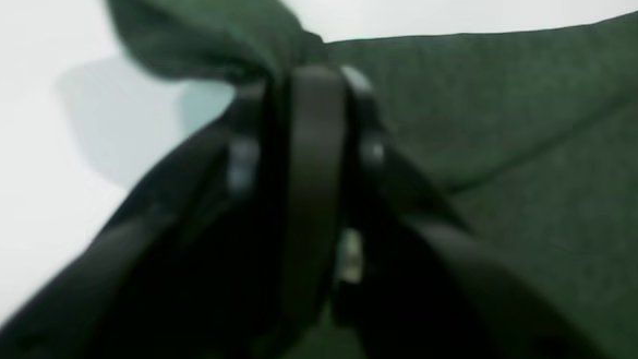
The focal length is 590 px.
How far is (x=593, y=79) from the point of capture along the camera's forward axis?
18.5 centimetres

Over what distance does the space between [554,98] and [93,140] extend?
0.134 metres

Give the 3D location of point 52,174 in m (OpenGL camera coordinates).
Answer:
(-0.068, 0.002, -0.151)

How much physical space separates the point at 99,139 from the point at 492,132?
0.358 feet

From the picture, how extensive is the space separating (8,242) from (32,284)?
0.040ft

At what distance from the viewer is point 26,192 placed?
148mm

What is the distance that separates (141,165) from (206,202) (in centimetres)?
7.3

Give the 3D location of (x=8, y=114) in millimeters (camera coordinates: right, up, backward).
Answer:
(-81, 17, -152)

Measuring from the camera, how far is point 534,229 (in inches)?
6.86

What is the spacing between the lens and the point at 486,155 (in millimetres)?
170

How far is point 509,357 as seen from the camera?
62mm

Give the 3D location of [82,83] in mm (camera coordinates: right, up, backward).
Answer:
(-64, 26, -158)

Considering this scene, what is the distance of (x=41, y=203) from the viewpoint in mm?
148

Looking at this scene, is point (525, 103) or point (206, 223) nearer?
point (206, 223)

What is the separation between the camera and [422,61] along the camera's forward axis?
16.9 cm

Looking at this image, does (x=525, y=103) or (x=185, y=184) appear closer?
(x=185, y=184)

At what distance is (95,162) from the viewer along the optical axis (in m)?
0.154

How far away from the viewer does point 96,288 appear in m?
0.068

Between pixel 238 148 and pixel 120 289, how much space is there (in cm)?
3.6

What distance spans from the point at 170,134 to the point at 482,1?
11.2 centimetres
